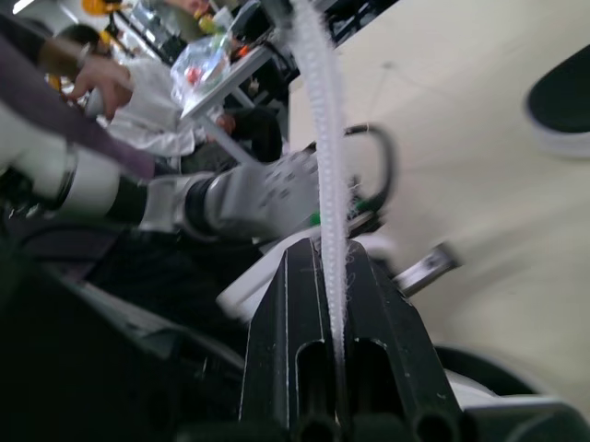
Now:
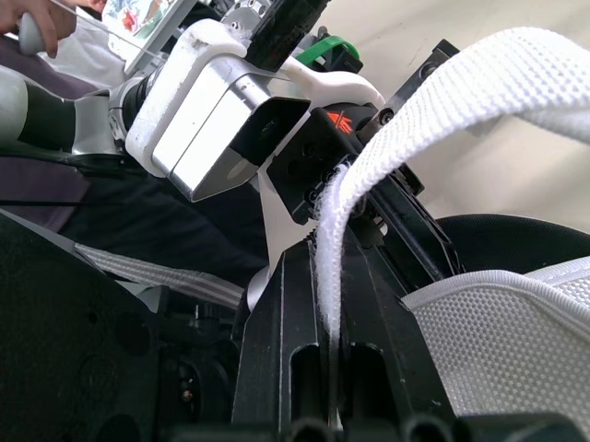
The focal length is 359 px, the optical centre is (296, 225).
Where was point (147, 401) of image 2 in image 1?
out of view
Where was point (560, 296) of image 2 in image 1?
out of view
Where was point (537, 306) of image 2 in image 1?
out of view
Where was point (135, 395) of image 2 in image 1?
out of view
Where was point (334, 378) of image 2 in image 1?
on the gripper
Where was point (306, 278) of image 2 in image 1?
on the gripper
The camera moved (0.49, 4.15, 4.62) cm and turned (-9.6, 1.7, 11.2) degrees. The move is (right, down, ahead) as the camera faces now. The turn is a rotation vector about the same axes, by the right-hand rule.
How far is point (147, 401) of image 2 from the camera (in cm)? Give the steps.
Same point in image 1: out of view, so can't triangulate
Depth by eye ≈ 23.3 cm
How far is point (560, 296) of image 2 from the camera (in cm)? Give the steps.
Same point in image 1: out of view, so can't triangulate
Depth by eye ≈ 8.5 cm
